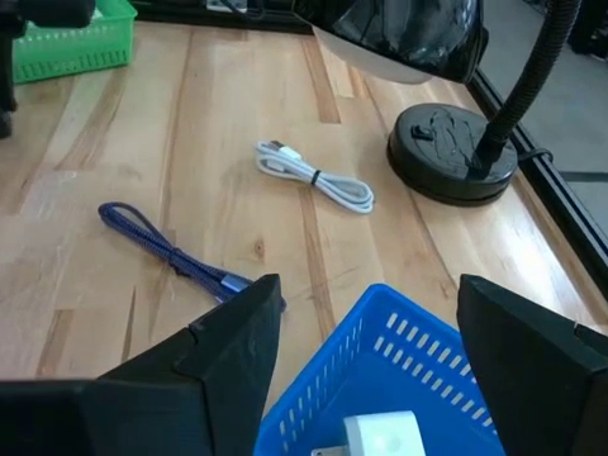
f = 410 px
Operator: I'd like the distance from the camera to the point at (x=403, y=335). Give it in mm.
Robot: roughly 239 mm
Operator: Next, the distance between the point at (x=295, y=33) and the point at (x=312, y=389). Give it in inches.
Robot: roughly 19.4 in
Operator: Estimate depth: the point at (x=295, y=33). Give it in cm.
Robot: roughly 56.0 cm
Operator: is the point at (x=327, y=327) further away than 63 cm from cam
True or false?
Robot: false
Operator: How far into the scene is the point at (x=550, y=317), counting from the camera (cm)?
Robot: roughly 7.3 cm
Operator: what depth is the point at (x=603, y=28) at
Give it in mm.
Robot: roughly 2663 mm
